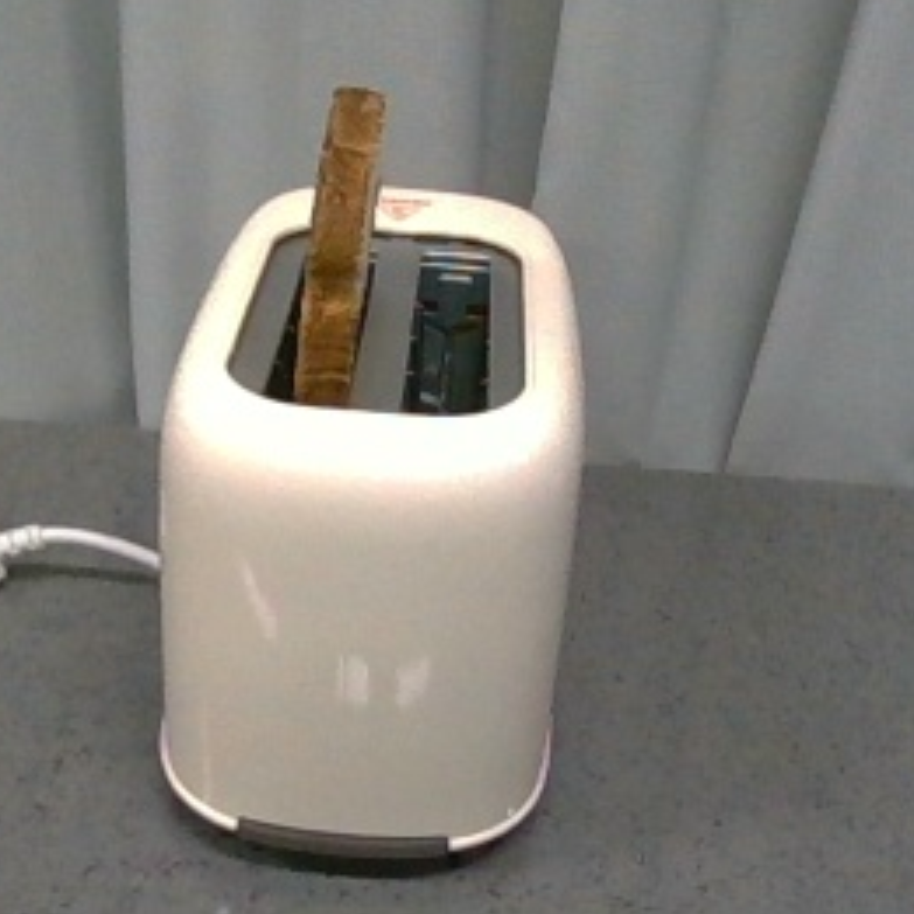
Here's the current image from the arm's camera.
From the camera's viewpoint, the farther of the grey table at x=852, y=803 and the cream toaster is the grey table.
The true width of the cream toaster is 12.1 cm.
